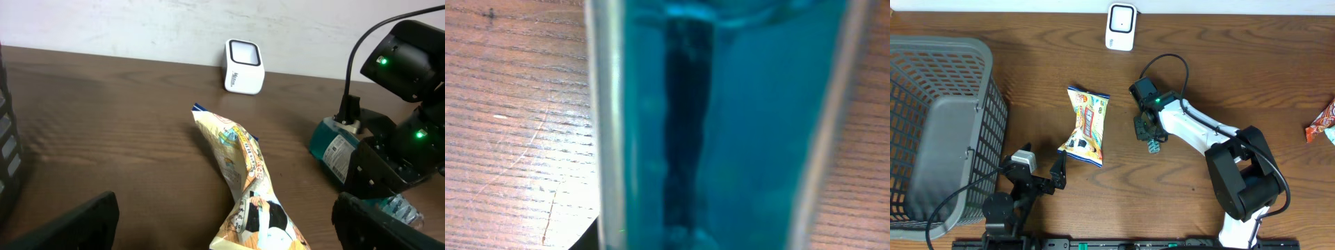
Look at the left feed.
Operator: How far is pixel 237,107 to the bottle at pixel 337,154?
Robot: Straight line: 21.4 cm.
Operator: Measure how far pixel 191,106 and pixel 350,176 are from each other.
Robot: Approximately 28.8 cm.
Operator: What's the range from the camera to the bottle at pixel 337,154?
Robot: Looks like 32.9 cm.
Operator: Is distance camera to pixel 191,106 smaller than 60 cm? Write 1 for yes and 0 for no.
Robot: 1
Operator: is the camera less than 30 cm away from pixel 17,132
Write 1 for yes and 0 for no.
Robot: 1
